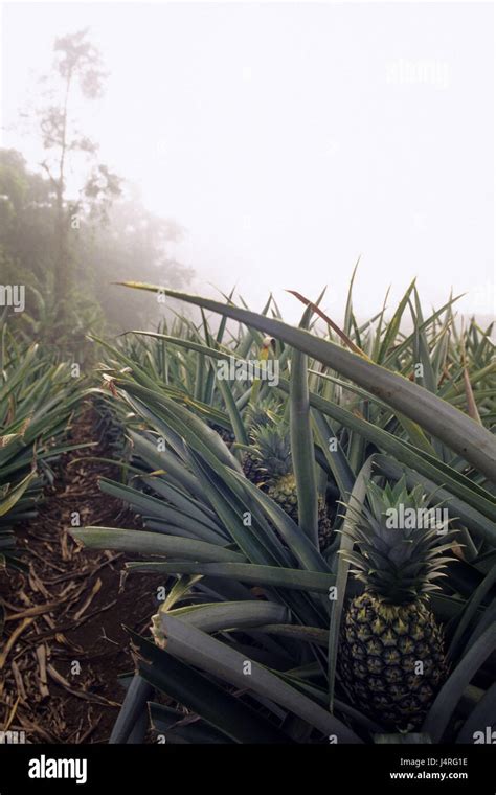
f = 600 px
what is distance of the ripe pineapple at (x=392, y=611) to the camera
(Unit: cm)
Depth: 70.2 cm.
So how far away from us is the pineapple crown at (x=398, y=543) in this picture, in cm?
That's 69.1 cm.
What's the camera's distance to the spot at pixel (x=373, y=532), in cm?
About 71.1 cm.
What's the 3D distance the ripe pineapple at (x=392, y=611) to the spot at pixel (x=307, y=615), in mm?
My estimate is 183 mm.
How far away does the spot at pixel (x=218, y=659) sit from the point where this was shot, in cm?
Its depth is about 65.2 cm.
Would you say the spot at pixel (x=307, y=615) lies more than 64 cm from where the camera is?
Yes
